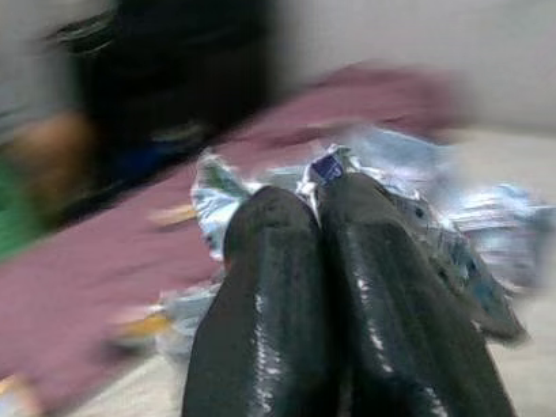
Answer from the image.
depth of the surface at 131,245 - 895 mm
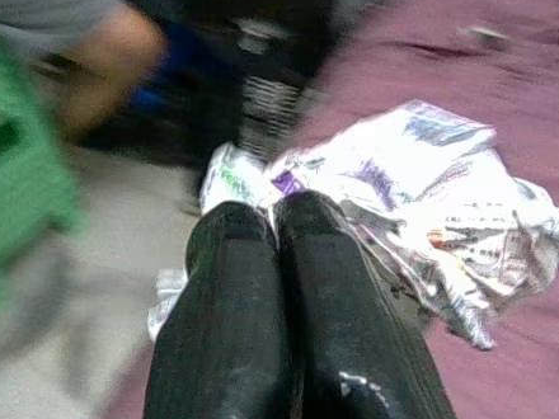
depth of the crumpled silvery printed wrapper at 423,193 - 118 mm
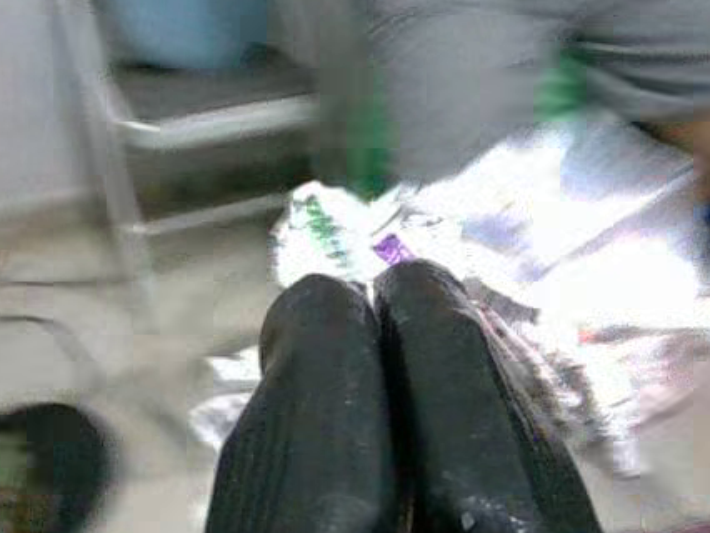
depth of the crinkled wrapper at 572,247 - 125 mm
